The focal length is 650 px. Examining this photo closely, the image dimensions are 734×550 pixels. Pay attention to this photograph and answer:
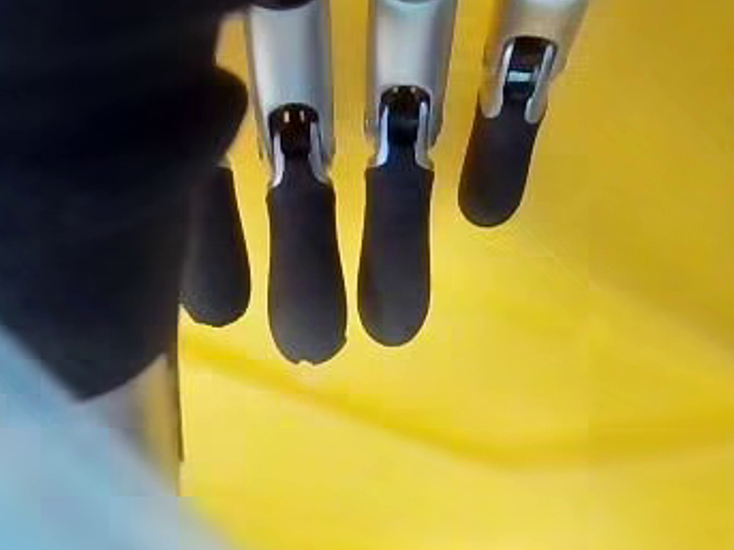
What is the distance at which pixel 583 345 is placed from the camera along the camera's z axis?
0.657ft

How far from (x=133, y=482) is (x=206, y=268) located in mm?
58

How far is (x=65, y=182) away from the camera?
51 mm

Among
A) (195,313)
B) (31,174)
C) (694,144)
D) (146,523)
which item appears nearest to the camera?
(31,174)

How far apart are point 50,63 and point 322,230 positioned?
0.08 metres

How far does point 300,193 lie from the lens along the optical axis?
118 millimetres

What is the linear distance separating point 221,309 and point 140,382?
0.06m

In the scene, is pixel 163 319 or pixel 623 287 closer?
pixel 163 319

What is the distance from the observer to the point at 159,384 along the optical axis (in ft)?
0.23

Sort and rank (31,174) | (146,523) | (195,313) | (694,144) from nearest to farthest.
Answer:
1. (31,174)
2. (146,523)
3. (195,313)
4. (694,144)

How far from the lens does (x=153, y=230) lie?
0.06 meters

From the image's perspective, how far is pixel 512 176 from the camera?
14.1 cm

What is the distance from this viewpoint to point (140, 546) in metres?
0.07

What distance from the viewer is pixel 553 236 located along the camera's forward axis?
18.3cm

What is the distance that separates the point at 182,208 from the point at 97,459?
28 mm

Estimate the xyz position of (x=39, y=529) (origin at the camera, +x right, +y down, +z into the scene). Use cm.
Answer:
(-3.3, 2.6, 6.2)

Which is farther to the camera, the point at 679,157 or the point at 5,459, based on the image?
the point at 679,157

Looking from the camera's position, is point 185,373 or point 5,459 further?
point 185,373

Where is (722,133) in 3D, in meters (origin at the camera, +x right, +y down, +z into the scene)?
(0.089, -0.036, 0.176)

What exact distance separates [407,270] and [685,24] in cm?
8.8

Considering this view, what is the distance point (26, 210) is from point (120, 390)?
0.85 inches

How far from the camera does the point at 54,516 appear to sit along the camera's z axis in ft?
0.20

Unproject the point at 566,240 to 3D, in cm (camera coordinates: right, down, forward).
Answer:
(5.4, -0.9, 18.5)
